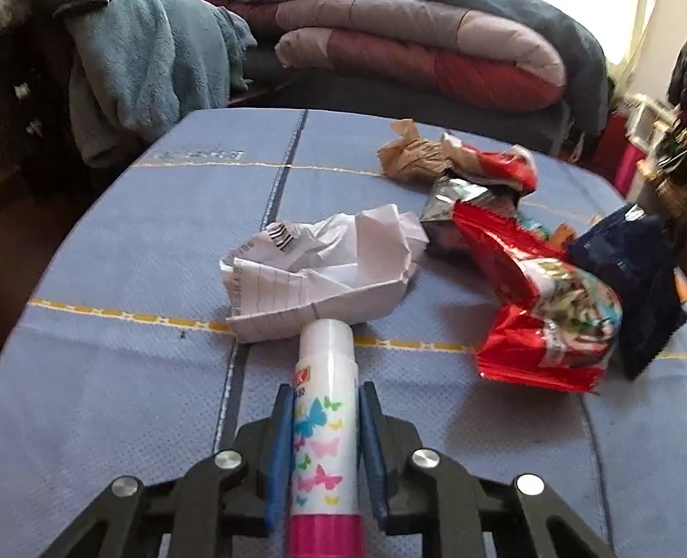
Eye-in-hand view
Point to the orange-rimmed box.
not found
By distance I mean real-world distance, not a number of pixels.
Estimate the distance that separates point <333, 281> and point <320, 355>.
~33mm
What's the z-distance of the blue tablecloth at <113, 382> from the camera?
~121mm
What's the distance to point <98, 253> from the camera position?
~175mm
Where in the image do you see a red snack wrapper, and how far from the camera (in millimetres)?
<546, 320>, 121mm
